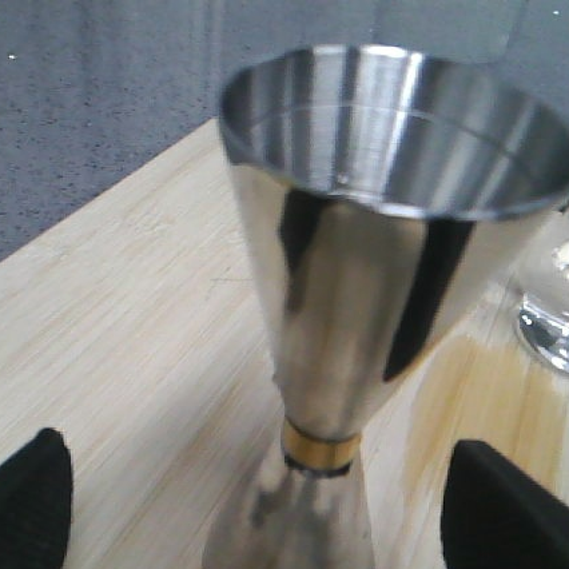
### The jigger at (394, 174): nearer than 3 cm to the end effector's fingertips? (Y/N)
N

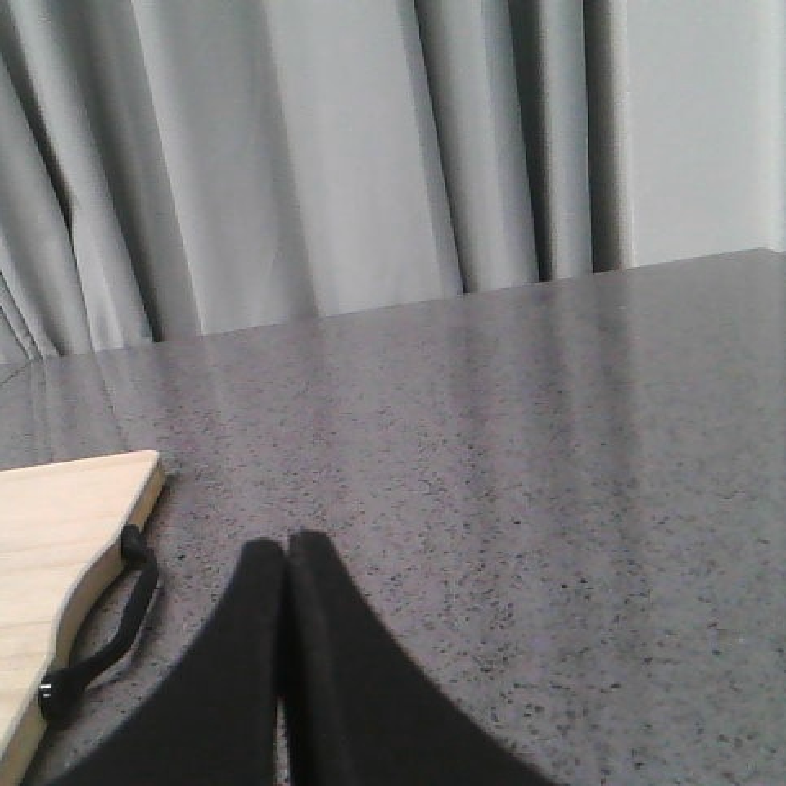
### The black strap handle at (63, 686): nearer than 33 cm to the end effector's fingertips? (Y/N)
Y

